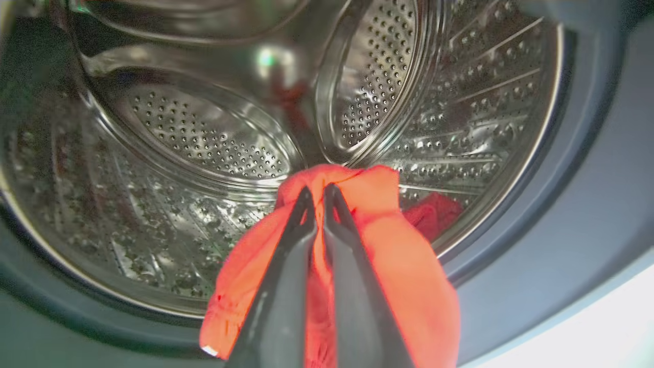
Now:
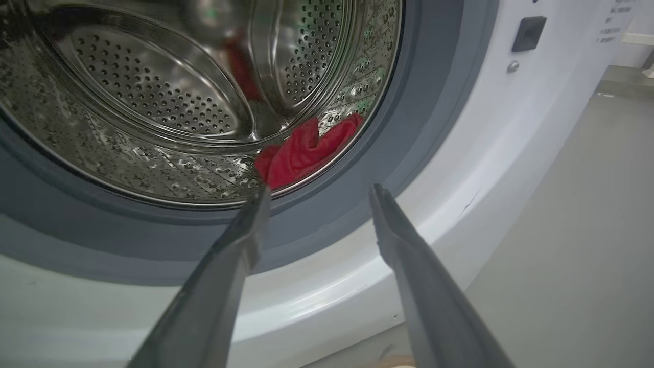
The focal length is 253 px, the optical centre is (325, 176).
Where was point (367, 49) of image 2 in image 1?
[437, 99]
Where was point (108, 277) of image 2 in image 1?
out of view
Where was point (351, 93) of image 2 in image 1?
[417, 146]
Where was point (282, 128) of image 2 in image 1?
hidden
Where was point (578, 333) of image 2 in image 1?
out of view
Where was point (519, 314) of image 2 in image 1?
out of view
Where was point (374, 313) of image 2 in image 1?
out of view
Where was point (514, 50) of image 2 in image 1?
out of view
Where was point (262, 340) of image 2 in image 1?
out of view
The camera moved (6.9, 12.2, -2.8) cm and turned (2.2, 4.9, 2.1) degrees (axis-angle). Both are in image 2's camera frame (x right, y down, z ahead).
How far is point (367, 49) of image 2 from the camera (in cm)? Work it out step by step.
Match in image 1: (437, 99)
Lens distortion: small
With the camera's turn undone = (437, 99) rotated by (-2.2, -4.9, -2.1) degrees = (408, 108)
Disparity in y = 108 - 49 = 59 px
Pixels from centre = 108 - 176 = -68 px
Depth = (focal length * move down - pixels from centre * move ahead) / disparity = (253 * 12.2 - (-68) * (-2.8)) / 59 = (3086.6 - 190.4) / 59 = 2896.2 / 59 = 49.1 cm
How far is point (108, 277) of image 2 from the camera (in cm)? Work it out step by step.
Match in image 1: out of view, so can't triangulate
Estimated depth ≈ 18.1 cm
